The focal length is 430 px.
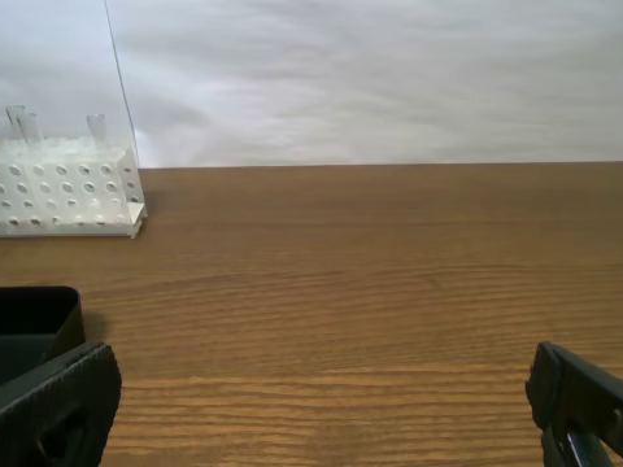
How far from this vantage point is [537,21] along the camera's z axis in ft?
1.813

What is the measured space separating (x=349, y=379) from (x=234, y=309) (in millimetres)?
122

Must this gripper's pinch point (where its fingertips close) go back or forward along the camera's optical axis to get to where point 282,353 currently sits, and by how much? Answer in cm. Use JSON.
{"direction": "forward", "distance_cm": 22.8}

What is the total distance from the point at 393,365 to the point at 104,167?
13.18 inches

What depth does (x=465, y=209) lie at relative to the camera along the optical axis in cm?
52.6

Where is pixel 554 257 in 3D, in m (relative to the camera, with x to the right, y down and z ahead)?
(0.256, 0.025, 0.438)

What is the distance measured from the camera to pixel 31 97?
1.865 feet

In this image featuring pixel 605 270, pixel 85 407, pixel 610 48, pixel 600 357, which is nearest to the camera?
pixel 85 407

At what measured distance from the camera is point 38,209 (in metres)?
0.453

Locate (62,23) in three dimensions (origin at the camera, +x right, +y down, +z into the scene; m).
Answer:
(-0.304, -0.256, 0.526)

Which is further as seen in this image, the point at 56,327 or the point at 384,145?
the point at 384,145

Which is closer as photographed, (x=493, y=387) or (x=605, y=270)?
(x=493, y=387)

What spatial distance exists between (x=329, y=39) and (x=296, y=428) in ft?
1.549

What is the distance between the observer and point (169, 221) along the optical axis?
0.499m

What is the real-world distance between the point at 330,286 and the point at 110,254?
23.0 cm

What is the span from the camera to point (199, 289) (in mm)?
392

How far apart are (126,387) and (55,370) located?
246 mm

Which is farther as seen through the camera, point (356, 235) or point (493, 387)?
point (356, 235)

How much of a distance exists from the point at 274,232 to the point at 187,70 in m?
0.260

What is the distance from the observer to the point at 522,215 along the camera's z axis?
0.514m

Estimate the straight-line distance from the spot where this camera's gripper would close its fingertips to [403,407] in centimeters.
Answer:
21.3

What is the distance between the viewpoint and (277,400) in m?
0.291

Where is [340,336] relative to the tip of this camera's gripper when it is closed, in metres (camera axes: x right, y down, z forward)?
(0.021, 0.052, 0.243)

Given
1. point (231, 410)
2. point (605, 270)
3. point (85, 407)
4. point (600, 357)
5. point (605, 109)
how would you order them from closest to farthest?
point (85, 407), point (231, 410), point (600, 357), point (605, 270), point (605, 109)

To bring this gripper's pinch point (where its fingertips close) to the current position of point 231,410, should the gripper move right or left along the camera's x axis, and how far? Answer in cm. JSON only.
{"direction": "left", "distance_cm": 5.6}

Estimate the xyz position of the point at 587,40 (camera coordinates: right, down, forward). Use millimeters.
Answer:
(377, -263, 569)

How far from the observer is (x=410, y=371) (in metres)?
0.312
